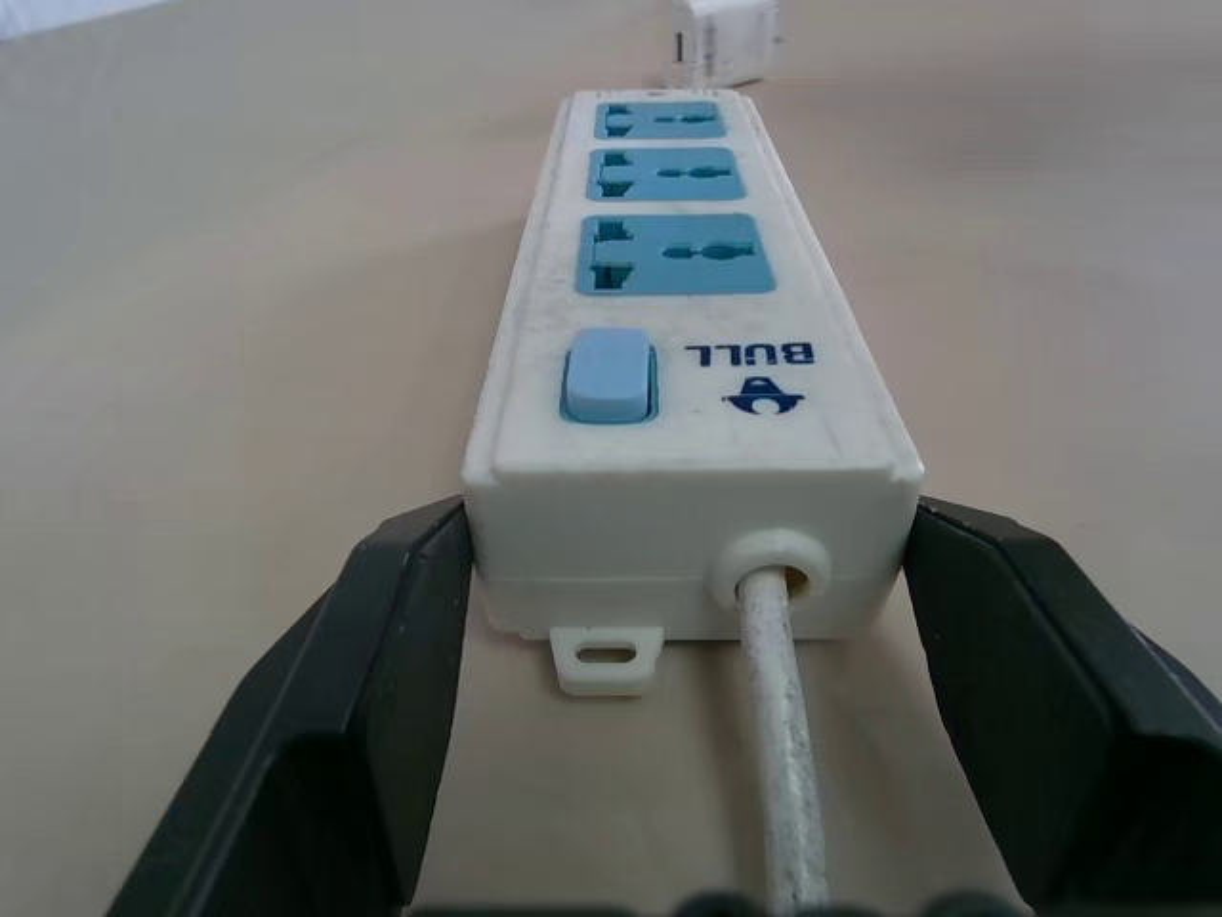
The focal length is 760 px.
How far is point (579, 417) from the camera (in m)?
0.095
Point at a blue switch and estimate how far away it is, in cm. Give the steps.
Location: (608, 367)
Opposite edges: (566, 376), (653, 376)
Span in the image = 653 - 566 = 87 px
Real span ≈ 1.1 cm
Depth = focal length · real span / span in the image = 760 · 1.1 / 87 = 9.6 cm
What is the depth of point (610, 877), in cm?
8.9
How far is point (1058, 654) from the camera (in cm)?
6.5
